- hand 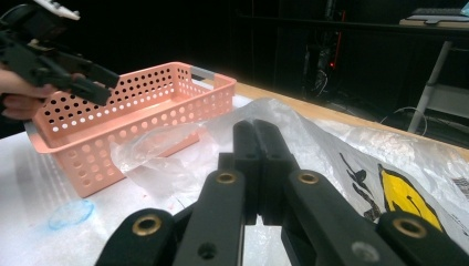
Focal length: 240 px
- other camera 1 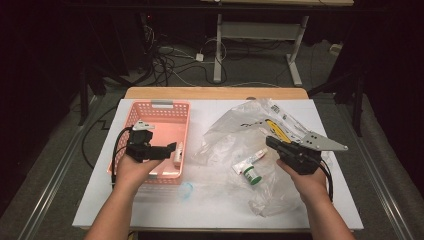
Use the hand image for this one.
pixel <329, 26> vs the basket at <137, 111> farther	Pixel <329, 26>
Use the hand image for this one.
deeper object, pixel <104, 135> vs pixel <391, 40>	Pixel <391, 40>
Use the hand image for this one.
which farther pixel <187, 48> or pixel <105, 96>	Pixel <187, 48>
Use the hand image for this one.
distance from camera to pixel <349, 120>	0.477 meters
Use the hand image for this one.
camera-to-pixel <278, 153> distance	0.083 meters
